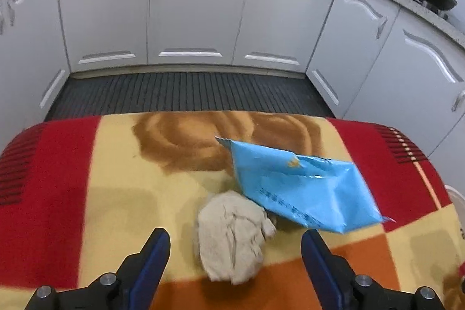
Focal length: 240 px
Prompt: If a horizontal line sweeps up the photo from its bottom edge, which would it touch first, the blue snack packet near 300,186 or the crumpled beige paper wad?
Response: the crumpled beige paper wad

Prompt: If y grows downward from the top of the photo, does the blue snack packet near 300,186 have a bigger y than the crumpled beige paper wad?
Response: no

